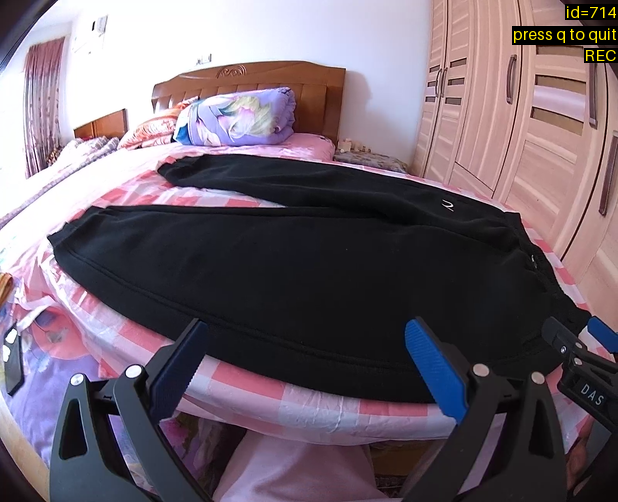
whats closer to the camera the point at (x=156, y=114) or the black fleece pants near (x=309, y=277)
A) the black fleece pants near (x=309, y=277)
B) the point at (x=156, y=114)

A

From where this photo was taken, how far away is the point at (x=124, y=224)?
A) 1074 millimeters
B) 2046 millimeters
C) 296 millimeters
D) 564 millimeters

C

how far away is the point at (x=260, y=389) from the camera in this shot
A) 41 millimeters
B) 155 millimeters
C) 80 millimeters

B

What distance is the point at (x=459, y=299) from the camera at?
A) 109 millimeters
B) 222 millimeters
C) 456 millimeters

B

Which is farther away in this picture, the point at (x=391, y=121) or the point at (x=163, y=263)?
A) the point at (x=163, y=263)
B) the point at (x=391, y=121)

B

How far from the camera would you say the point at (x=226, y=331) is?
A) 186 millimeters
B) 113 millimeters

A

